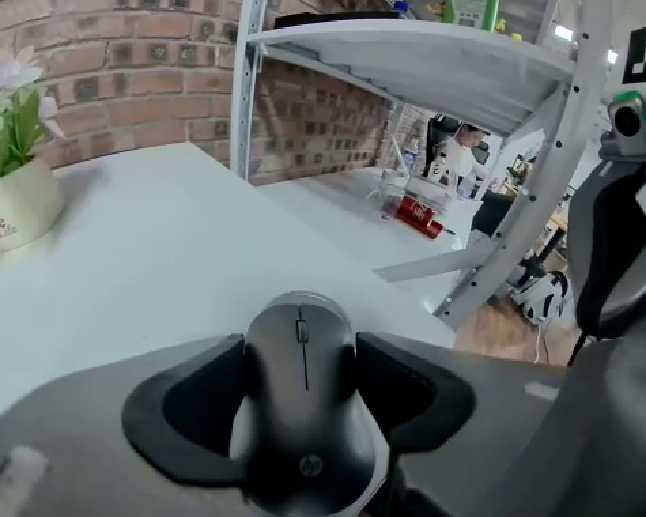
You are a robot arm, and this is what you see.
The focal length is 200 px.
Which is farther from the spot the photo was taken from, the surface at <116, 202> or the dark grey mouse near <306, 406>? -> surface at <116, 202>
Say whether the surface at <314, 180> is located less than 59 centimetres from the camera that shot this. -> Nope
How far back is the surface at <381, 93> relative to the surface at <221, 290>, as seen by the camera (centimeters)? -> 59.9
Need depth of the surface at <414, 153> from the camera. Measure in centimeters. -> 88.8
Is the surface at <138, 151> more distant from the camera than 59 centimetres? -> Nope
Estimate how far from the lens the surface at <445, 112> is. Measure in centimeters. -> 75.8
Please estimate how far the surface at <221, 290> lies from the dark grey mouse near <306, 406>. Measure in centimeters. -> 9.8
